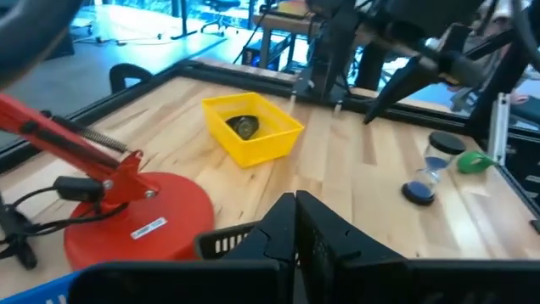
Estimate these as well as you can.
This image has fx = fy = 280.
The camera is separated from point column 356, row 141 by 53.6 cm.
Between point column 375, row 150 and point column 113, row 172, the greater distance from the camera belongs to point column 375, row 150.
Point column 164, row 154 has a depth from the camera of 42.4 cm.
